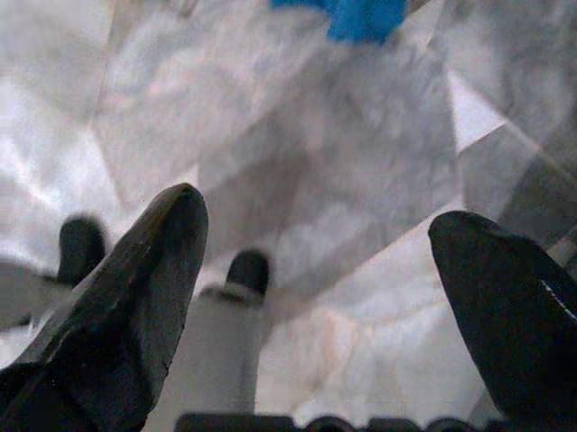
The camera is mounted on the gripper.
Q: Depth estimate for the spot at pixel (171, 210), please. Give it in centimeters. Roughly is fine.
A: 8 cm
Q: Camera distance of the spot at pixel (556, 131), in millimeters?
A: 612 mm
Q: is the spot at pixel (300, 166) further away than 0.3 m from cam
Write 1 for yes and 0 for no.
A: 1
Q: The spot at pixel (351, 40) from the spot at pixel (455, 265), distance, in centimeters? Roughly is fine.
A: 59 cm
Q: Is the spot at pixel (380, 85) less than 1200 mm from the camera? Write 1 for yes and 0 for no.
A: 1
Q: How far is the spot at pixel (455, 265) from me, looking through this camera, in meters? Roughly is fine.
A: 0.09 m
